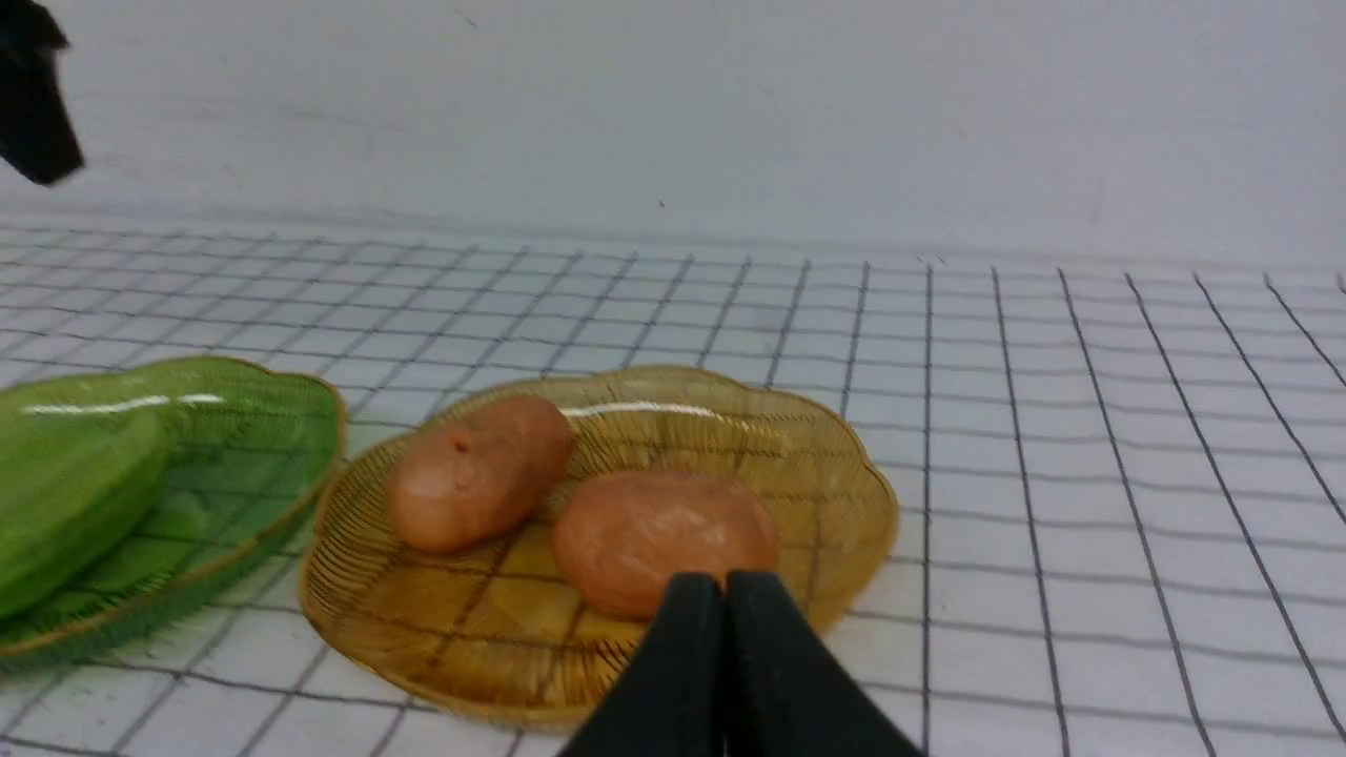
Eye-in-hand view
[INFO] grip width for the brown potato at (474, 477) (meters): 0.055
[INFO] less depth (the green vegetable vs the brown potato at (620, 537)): brown potato
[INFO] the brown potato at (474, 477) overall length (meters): 0.092
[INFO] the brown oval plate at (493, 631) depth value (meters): 0.401
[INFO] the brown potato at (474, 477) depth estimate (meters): 0.417
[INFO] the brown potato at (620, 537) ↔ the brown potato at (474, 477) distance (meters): 0.085
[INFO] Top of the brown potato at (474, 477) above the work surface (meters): 0.060
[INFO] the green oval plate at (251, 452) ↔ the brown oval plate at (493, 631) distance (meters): 0.215
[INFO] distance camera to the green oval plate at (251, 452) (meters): 0.528
